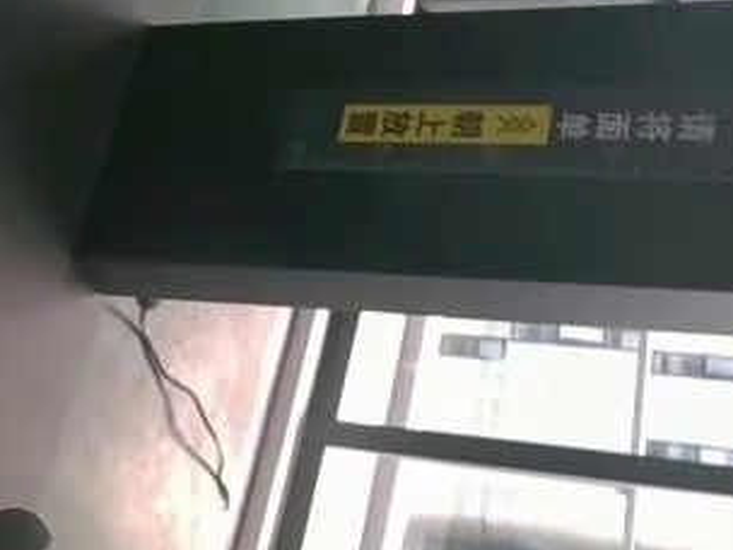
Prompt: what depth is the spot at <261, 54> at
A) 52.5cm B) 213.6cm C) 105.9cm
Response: A

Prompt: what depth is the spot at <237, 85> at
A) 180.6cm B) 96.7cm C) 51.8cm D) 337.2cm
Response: C

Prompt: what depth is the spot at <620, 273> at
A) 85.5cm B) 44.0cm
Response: B

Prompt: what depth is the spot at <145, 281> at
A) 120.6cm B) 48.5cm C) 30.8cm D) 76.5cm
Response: B

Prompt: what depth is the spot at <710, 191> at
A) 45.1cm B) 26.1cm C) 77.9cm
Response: A

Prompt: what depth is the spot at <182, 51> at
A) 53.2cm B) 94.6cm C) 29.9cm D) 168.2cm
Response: A

